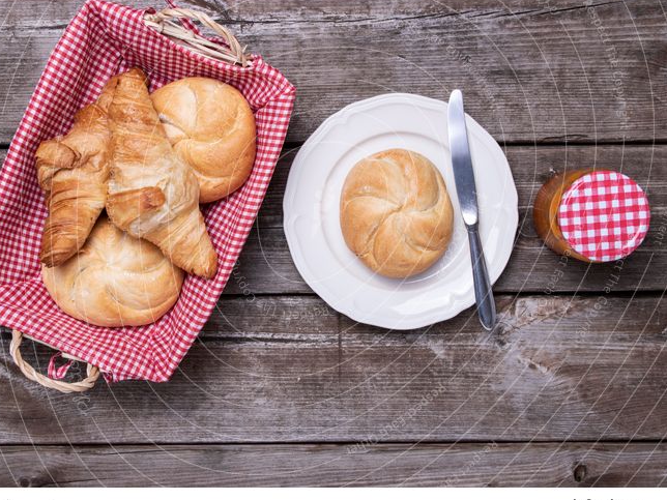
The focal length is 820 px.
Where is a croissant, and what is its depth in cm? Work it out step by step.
Pixel: (154, 182)
Edge pixels: (121, 75), (194, 273)
Span in the image = √((194 - 121)² + (273 - 75)²) = 211 px
Real span ≈ 16.7 cm
Distance from the camera = focal length · real span / span in the image = 820 · 16.7 / 211 = 64.9 cm
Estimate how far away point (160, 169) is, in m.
0.634
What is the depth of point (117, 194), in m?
0.635
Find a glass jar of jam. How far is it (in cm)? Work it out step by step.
Pixel: (591, 214)
Edge pixels: (532, 209), (649, 218)
Span in the image = √((649 - 532)² + (218 - 209)²) = 117 px
Real span ≈ 9.6 cm
Distance from the camera = focal length · real span / span in the image = 820 · 9.6 / 117 = 67.3 cm
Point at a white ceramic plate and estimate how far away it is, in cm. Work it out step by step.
Pixel: (324, 211)
Edge pixels: (351, 106), (436, 321)
Span in the image = √((436 - 351)² + (321 - 106)²) = 231 px
Real span ≈ 20.4 cm
Distance from the camera = focal length · real span / span in the image = 820 · 20.4 / 231 = 72.4 cm
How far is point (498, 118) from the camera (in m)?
0.744
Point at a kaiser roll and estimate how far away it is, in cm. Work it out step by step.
Pixel: (115, 280)
Edge pixels: (42, 277), (181, 282)
Span in the image = √((181 - 42)² + (282 - 277)²) = 139 px
Real span ≈ 11.4 cm
Distance from the camera = focal length · real span / span in the image = 820 · 11.4 / 139 = 67.3 cm
